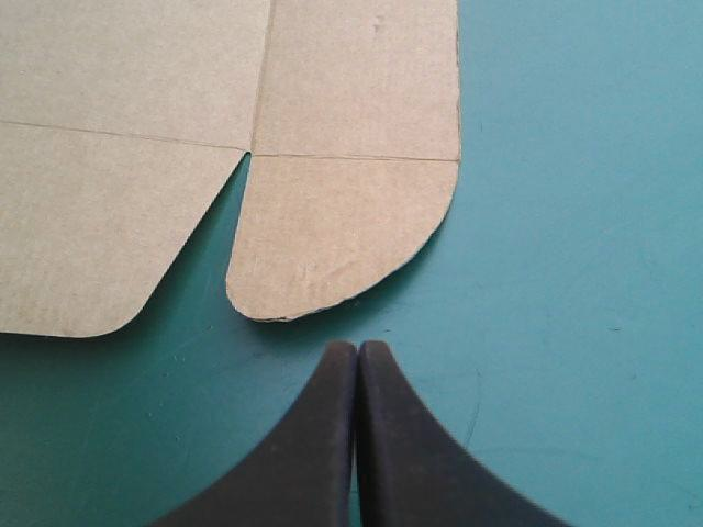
what's the real distance the spot at pixel <286, 429> to the spot at pixel <454, 491> 1 inch
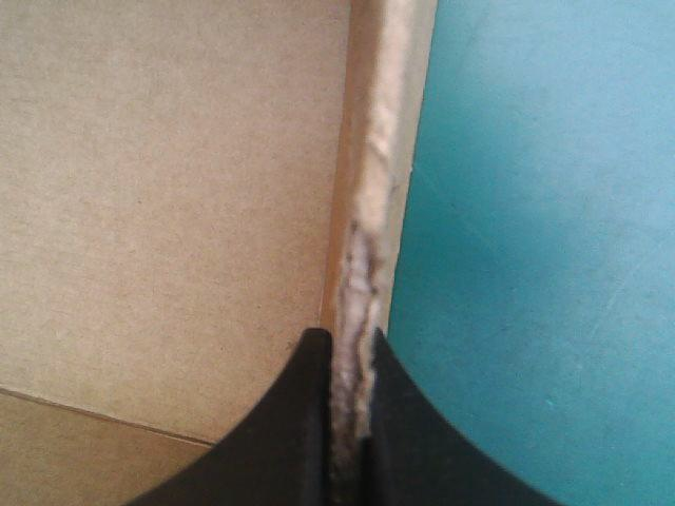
what's the real distance the spot at pixel <617, 77> to the spot at pixel <422, 229> 3 inches
